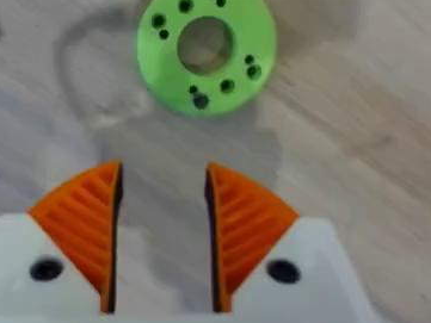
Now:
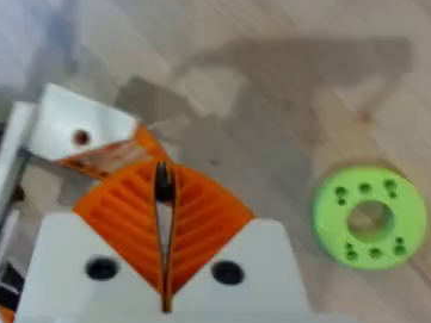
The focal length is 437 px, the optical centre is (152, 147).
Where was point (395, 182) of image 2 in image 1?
out of view
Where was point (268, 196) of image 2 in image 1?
[80, 60]
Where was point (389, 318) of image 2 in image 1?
[272, 170]
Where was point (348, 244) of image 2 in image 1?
[191, 88]
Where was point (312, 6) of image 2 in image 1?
out of view
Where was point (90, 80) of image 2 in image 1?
out of view
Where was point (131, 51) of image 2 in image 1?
out of view
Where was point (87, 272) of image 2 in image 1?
on the gripper
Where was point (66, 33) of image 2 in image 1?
out of view
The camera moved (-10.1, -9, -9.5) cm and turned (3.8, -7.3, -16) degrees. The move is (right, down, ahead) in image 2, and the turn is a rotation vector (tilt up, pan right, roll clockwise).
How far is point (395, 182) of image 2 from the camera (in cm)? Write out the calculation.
Same point in image 1: out of view, so can't triangulate
Depth: about 35.6 cm
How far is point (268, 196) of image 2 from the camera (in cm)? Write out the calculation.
Same point in image 1: (80, 60)
Lens distortion: small
Corrected for the turn = (80, 60) rotated by (-3.8, 7.3, 16) degrees = (158, 82)
Parallax in y = 82 - 196 = -114 px
Pixels from centre = 82 - 147 = -65 px
Depth = (focal length * move down - pixels from centre * move ahead) / parallax = (437 * (-9) - (-65) * (-9.5)) / (-114) = (-3933 - 617.5) / (-114) = -4550.5 / (-114) = 39.9 cm
